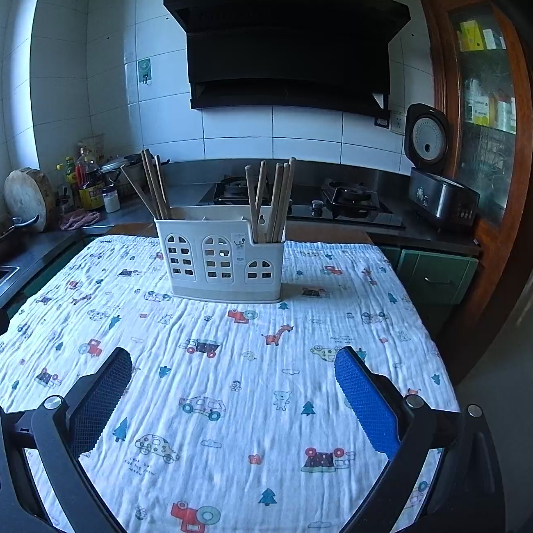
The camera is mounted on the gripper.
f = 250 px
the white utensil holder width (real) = 185 mm
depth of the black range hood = 766 mm
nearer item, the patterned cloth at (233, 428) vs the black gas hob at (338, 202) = The patterned cloth
